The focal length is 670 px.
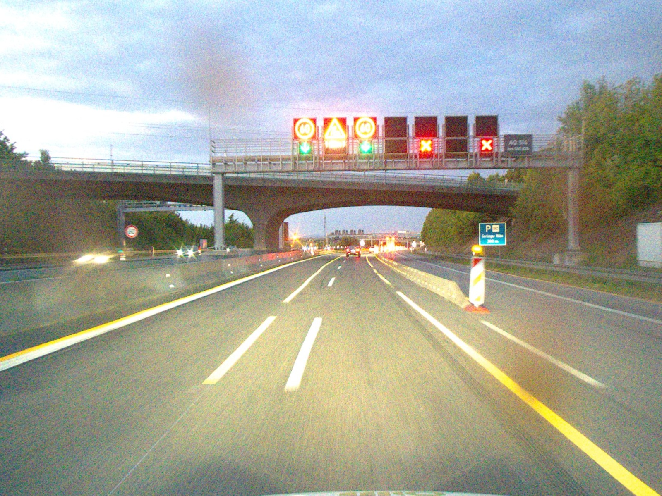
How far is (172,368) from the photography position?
8.50 meters

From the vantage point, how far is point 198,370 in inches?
330

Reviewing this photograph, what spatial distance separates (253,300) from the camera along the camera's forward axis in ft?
61.6

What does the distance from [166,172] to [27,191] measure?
11682mm

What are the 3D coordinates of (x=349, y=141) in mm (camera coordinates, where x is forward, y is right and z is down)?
(40757, 1145, -6210)

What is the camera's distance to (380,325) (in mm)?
13073

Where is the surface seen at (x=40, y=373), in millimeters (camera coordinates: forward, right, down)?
(8165, -3476, 1432)

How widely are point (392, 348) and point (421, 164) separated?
30775 mm

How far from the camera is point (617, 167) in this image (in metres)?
47.8

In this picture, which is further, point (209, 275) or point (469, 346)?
point (209, 275)

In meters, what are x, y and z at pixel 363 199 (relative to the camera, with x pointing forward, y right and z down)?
(71.57, 3.45, -4.92)

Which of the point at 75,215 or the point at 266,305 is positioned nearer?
the point at 266,305

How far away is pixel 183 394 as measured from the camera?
22.8 feet

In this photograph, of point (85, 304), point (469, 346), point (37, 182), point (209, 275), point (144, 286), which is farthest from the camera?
point (37, 182)

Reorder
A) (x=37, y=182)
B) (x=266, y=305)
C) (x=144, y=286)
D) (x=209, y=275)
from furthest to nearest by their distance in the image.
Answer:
(x=37, y=182)
(x=209, y=275)
(x=144, y=286)
(x=266, y=305)

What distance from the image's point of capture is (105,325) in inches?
501

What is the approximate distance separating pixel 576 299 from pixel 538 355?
1131 centimetres

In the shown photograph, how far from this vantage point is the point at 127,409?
639 cm

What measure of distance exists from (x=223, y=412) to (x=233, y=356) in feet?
10.0

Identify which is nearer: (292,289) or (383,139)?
(292,289)

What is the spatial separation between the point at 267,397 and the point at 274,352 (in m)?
2.85

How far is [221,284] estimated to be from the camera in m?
26.0

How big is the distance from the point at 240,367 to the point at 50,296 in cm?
615
